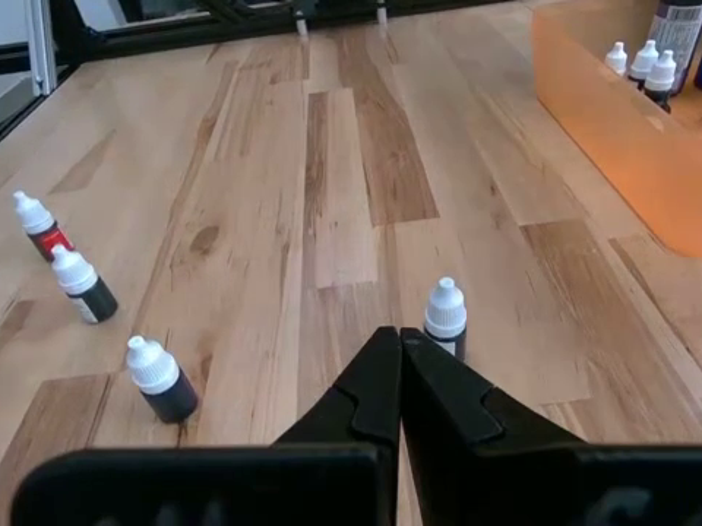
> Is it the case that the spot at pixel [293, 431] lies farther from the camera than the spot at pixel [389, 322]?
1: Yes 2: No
2
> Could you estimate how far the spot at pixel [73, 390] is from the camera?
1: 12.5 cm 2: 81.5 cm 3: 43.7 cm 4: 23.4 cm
4
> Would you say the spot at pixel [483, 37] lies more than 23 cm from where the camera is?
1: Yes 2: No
1
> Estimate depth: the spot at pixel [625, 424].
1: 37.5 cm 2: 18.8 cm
2
